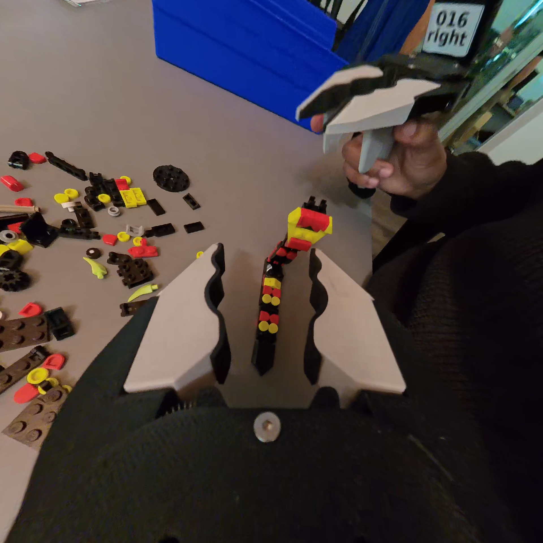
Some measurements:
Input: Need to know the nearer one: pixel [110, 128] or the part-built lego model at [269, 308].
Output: part-built lego model at [269, 308]
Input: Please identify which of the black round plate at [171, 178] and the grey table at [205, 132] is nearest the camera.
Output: black round plate
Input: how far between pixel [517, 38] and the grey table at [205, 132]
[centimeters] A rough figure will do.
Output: 537
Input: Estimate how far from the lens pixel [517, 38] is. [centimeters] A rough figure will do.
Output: 311
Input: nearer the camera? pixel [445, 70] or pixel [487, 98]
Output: pixel [445, 70]
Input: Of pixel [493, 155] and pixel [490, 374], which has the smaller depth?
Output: pixel [490, 374]
